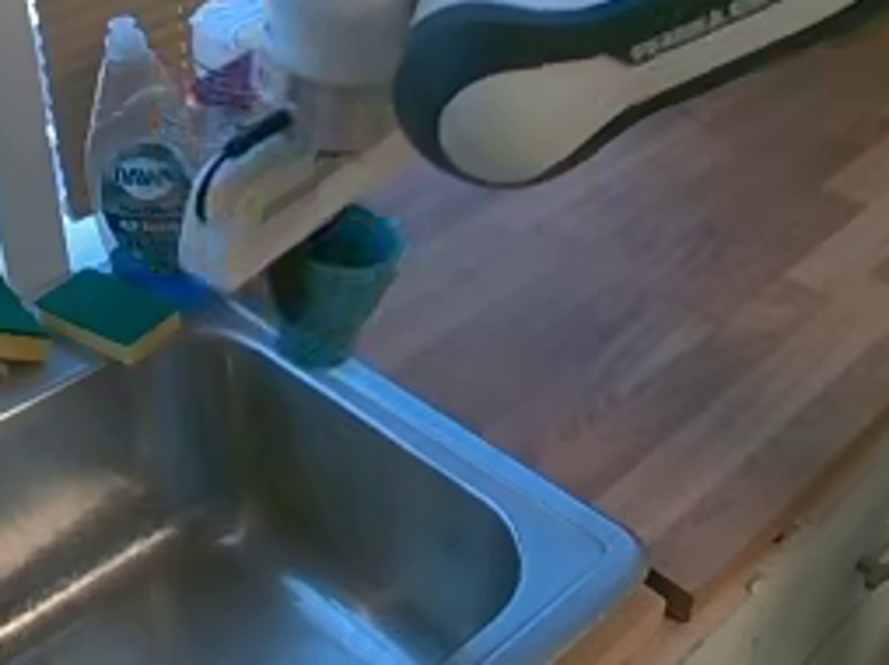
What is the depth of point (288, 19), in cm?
74.8
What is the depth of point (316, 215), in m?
0.842
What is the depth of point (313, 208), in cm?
83.3
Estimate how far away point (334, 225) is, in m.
0.888
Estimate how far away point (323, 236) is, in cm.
88.4
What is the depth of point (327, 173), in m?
0.829
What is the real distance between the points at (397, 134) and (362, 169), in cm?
3.5
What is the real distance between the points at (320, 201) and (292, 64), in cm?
11.0
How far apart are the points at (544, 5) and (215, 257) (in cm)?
24.3
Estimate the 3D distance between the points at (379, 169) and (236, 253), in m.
0.137
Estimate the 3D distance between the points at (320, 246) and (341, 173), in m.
0.068
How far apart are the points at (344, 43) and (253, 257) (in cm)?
14.1
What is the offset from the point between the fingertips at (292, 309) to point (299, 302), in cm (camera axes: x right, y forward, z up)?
0.6, -2.5, 0.7
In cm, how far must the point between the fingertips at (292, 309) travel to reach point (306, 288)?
3.4
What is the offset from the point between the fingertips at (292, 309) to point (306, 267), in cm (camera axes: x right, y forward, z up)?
1.1, -4.4, 3.1
